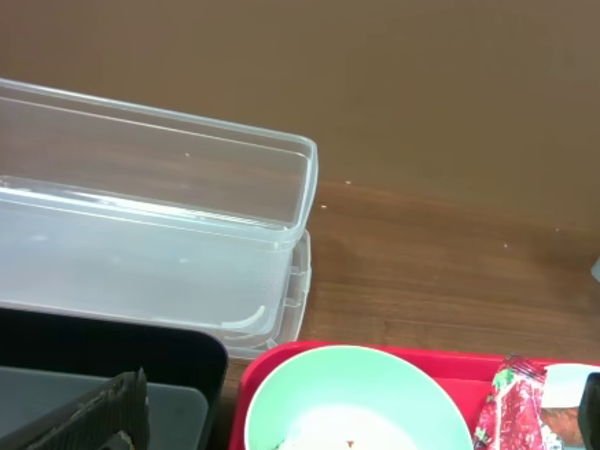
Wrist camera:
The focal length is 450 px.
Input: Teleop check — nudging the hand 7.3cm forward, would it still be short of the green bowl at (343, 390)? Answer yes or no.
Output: Yes.
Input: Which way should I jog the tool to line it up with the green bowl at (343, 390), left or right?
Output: The side of the gripper that the green bowl at (343, 390) is on is the left.
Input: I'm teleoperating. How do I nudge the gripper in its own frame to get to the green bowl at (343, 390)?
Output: Measured from the fingertips in the gripper frame, the green bowl at (343, 390) lies 1.4cm to the left, 13.9cm down and 14.1cm forward.
